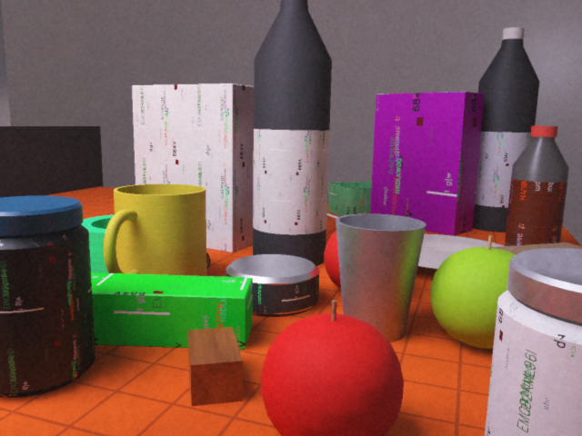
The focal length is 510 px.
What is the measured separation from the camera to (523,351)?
0.20 meters

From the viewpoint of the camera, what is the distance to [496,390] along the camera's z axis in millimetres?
219

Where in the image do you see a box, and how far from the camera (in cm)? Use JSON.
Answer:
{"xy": [201, 151], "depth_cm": 64.3}

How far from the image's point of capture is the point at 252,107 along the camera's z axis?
25.55 inches

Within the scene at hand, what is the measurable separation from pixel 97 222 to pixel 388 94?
48.9cm

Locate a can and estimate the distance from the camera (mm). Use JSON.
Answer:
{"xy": [278, 283], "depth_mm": 427}

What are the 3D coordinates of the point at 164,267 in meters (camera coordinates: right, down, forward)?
(-0.115, 0.045, 0.464)

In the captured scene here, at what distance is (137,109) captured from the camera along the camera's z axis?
0.68 meters

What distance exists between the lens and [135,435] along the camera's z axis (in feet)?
0.88

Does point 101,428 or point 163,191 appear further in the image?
point 163,191

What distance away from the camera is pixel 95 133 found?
3.972 feet

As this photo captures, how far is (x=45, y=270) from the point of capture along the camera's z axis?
0.29m

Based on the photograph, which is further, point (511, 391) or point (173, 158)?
point (173, 158)

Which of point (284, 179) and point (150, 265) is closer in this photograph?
point (150, 265)

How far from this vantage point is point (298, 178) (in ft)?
1.84

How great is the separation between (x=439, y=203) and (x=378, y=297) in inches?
17.36

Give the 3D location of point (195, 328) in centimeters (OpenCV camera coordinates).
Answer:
(-6.9, 8.0, 36.9)

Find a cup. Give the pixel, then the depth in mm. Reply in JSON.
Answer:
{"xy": [379, 269], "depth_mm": 370}

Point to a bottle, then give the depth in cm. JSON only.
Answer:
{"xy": [291, 137], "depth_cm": 55.2}

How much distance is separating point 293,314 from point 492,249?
0.17m

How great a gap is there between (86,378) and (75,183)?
92.7cm
